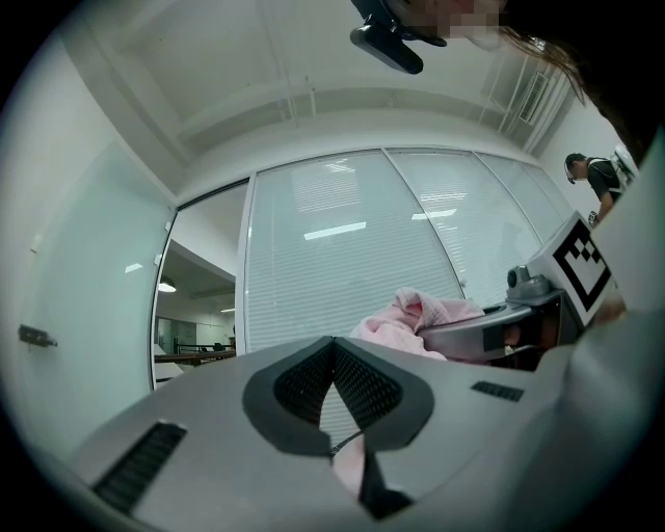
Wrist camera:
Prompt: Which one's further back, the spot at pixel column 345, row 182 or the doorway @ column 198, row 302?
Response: The doorway @ column 198, row 302, I'd say.

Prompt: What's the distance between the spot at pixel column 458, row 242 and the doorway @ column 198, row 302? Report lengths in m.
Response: ~3.783 m

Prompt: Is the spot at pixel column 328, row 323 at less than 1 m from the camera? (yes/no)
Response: yes

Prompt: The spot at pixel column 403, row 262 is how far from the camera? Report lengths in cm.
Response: 75.0 cm from the camera.

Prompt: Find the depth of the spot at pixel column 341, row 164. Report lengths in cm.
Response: I'd estimate 109.7 cm.

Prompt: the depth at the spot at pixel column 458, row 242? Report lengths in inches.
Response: Roughly 29.8 in.

